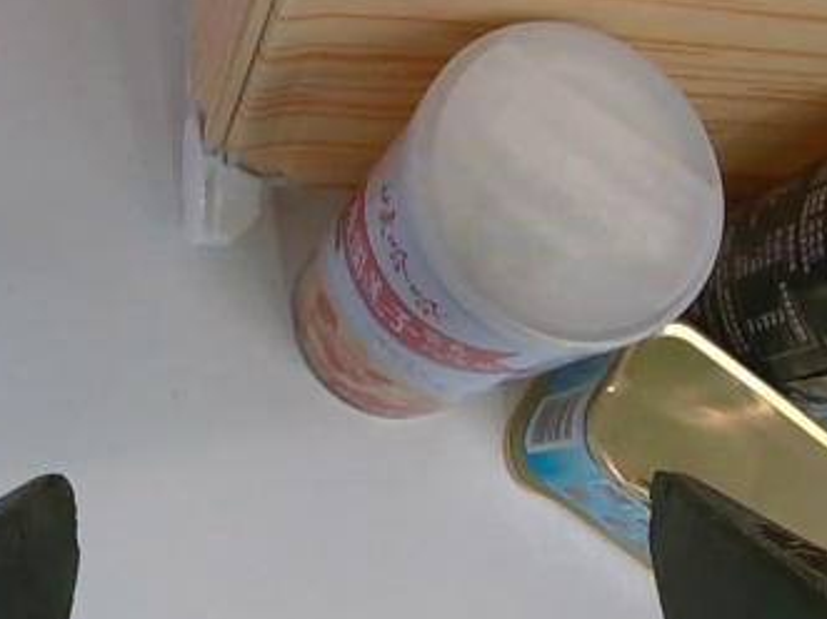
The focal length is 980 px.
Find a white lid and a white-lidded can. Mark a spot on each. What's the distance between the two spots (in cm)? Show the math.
White lid: pixel (563, 180), depth ≈ 18.4 cm
White-lidded can: pixel (535, 223), depth ≈ 18.2 cm
Gap in the image plane ≈ 1.0 cm
Depth gap = 18.4 - 18.2 = 0.2 cm
Straight-line distance = sqrt(gap in the image plane^2 + depth gap^2) = sqrt(1.0^2 + 0.2^2) = 1.0 cm
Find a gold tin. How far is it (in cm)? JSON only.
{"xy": [643, 410], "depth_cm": 26.5}
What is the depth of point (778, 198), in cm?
26.8
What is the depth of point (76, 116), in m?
0.283
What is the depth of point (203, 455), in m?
0.277
